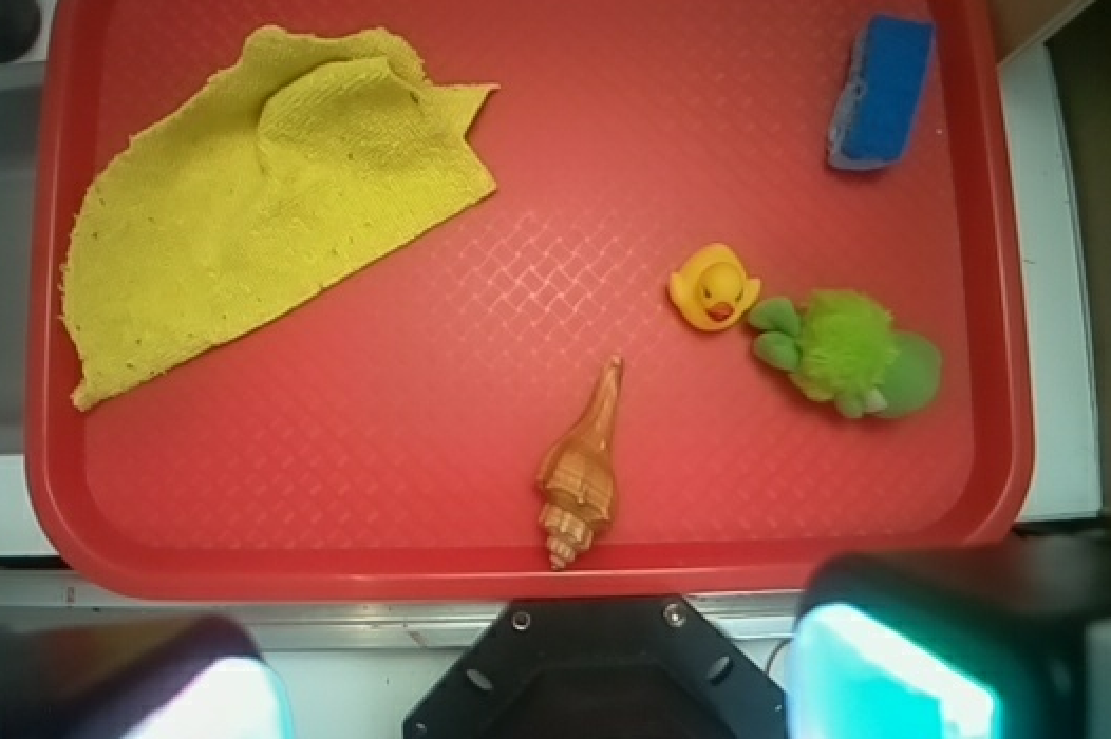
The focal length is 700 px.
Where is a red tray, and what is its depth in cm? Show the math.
Pixel: (349, 452)
Edges: (36, 247), (1014, 247)
Span in the image = 1014 - 36 = 978 px
Actual span ≈ 40.1 cm
Depth = focal length * actual span / span in the image = 700 * 40.1 / 978 = 28.7 cm
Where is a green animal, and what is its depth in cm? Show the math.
Pixel: (837, 347)
Edges: (770, 298), (921, 407)
Span in the image = sqrt((921 - 770)^2 + (407 - 298)^2) = 186 px
Actual span ≈ 7.2 cm
Depth = focal length * actual span / span in the image = 700 * 7.2 / 186 = 27.1 cm
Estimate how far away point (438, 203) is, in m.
0.28
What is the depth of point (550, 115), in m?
0.29
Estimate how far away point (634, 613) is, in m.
0.26
